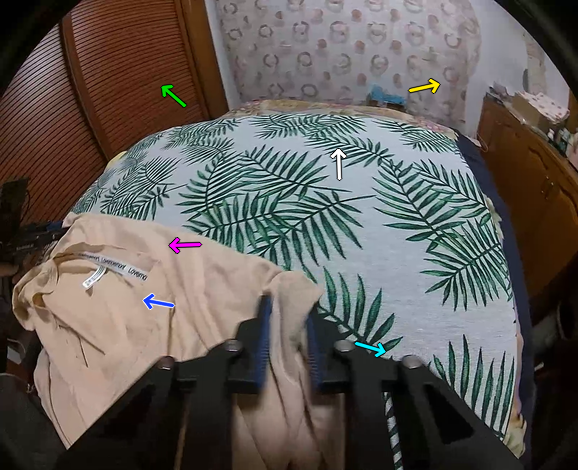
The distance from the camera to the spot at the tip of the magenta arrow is 6.8 inches.
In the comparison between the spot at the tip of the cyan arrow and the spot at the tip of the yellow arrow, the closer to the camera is the spot at the tip of the cyan arrow.
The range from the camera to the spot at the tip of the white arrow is 10.0 inches.
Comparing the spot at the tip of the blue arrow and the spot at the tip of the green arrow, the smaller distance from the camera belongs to the spot at the tip of the blue arrow.
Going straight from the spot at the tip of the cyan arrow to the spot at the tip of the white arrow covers 8.9 inches.
